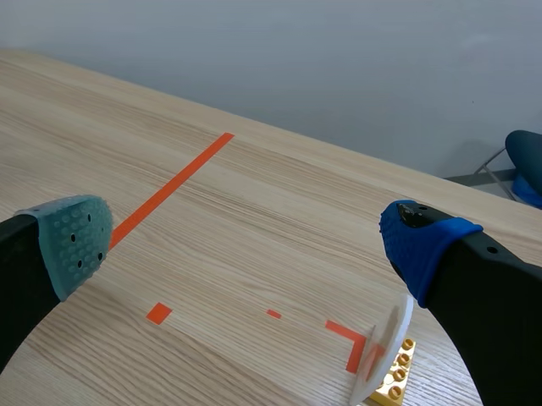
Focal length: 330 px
Question: Measure how far the surface at (328,145) and the surface at (38,142) are from each other.
Answer: 0.484 meters.

Question: Now find how far the surface at (208,269) is from the surface at (122,143).
Answer: 0.300 meters.

Question: Is distance camera to the surface at (328,145) smaller than 0.29 meters? (Y/N)
Answer: N.

